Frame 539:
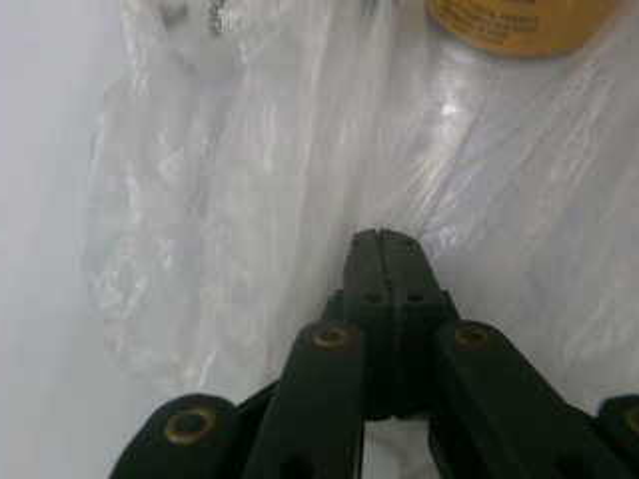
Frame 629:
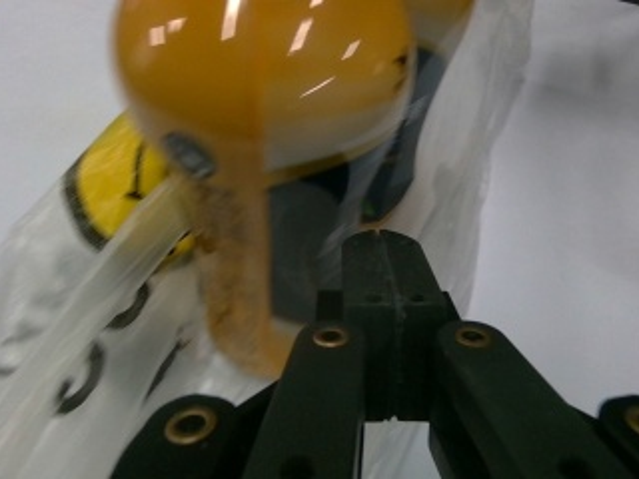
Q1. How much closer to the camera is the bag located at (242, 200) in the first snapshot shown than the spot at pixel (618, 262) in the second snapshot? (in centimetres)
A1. 8.6 cm.

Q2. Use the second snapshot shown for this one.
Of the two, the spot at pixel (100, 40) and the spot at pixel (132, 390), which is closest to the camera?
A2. The spot at pixel (132, 390).

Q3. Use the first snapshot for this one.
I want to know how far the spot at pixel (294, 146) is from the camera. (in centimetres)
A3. Approximately 12.5 cm.

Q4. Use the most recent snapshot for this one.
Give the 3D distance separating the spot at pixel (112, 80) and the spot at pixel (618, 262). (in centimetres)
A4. Approximately 31.2 cm.

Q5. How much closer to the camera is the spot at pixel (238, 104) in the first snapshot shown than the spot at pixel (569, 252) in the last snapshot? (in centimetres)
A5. 8.0 cm.

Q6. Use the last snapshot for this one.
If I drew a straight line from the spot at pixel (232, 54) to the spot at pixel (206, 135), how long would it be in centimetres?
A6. Approximately 1.4 cm.

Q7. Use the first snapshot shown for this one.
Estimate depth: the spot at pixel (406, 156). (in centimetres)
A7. Approximately 12.9 cm.

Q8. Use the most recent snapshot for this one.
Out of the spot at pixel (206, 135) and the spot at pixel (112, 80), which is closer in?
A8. The spot at pixel (206, 135).

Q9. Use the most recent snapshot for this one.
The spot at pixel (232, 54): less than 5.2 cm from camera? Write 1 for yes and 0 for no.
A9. 0

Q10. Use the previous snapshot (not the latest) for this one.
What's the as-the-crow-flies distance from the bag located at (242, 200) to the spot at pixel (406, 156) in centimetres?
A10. Approximately 5.0 cm.

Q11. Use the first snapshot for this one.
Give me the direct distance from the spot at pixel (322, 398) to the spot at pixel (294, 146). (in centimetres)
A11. Approximately 8.3 cm.

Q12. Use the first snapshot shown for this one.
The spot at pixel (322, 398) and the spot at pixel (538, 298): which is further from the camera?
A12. The spot at pixel (538, 298).

